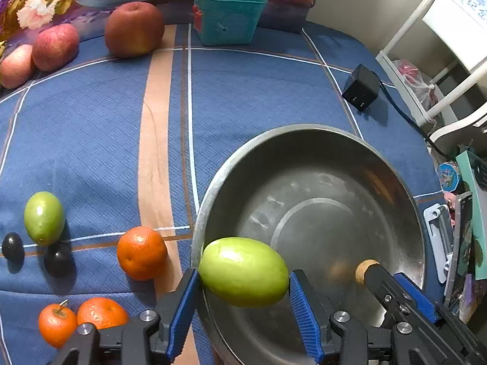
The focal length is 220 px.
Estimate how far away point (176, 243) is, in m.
0.160
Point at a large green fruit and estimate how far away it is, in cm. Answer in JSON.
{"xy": [242, 271], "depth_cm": 10.4}
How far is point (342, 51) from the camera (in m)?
0.293
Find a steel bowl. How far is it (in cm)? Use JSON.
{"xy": [311, 191], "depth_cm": 19.6}
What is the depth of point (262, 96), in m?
0.212
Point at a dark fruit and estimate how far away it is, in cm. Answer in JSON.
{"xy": [58, 261], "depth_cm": 12.1}
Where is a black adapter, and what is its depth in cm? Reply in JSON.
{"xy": [363, 85], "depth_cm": 21.3}
